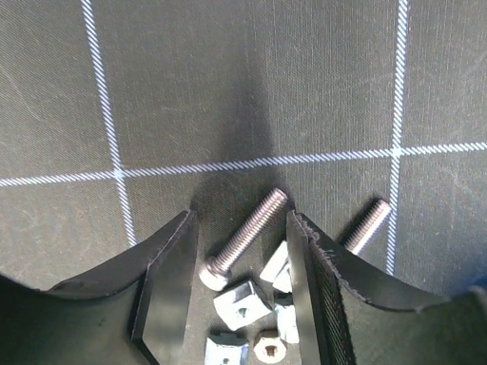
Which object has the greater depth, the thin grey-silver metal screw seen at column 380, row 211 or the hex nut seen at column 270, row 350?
the hex nut
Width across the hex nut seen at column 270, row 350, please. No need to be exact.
14 millimetres
